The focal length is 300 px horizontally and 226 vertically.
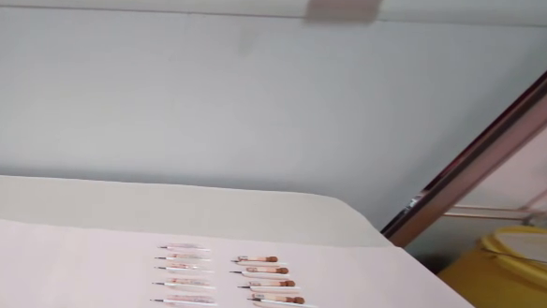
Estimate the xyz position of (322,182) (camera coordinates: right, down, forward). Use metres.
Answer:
(0.136, 0.111, 1.035)

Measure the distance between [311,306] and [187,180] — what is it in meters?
0.51

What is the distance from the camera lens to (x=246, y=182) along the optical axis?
922 mm

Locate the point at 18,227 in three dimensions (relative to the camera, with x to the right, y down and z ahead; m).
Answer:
(-0.466, 0.161, 0.440)

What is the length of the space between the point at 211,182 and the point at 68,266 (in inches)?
20.99

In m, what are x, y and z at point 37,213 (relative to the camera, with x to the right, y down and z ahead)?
(-0.459, 0.133, 0.495)

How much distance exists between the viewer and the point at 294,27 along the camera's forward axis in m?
0.81

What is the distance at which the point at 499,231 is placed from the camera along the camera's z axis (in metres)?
1.21

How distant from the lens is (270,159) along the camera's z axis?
0.93 metres

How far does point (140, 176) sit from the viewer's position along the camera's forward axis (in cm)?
79.5

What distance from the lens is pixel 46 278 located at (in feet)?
1.16

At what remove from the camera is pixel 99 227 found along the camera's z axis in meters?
0.53

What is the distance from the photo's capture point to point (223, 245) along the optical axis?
23.59 inches

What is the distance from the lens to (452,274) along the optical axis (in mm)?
1194
